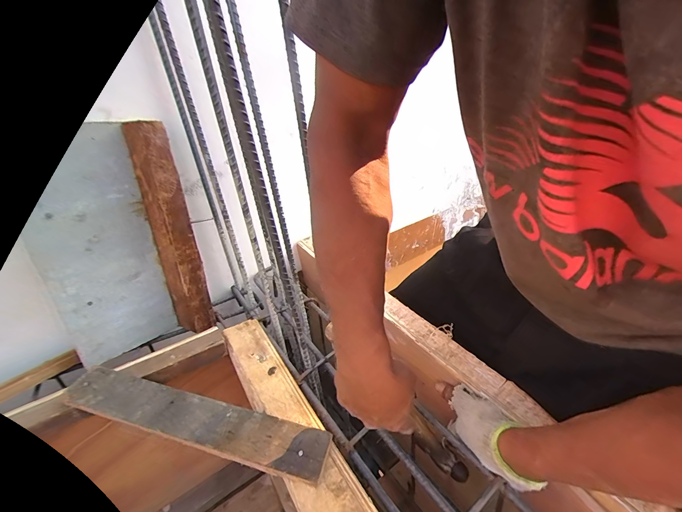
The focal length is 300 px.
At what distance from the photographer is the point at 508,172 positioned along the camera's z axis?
0.212 metres

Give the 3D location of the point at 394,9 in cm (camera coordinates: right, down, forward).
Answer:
(3.4, -15.6, 19.2)

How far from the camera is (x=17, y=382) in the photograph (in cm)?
46.0

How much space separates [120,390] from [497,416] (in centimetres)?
49.9

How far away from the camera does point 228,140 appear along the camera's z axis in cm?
43.1

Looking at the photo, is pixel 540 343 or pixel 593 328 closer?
pixel 593 328

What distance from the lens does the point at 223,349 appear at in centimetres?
52.3

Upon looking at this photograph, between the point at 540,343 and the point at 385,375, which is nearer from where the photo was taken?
the point at 385,375

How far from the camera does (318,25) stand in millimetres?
219

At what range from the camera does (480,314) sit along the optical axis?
0.436 meters

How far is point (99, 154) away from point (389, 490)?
0.806 metres

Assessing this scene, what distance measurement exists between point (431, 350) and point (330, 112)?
0.376 m

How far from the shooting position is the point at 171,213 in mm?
518

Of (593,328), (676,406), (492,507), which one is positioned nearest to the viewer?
(676,406)

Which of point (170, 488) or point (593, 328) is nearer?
point (593, 328)

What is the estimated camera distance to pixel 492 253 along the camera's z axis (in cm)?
43.1

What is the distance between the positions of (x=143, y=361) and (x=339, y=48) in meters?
0.522

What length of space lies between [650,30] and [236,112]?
527 mm

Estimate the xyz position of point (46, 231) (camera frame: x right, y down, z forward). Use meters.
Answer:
(-0.417, -0.034, 0.431)

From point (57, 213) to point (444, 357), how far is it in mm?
599

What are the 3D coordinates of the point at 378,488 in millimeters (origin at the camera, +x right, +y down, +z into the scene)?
(44, 274, 359)

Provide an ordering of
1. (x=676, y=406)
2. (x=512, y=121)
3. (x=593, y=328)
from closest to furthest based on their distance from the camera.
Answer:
(x=512, y=121)
(x=676, y=406)
(x=593, y=328)

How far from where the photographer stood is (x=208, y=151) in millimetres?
490
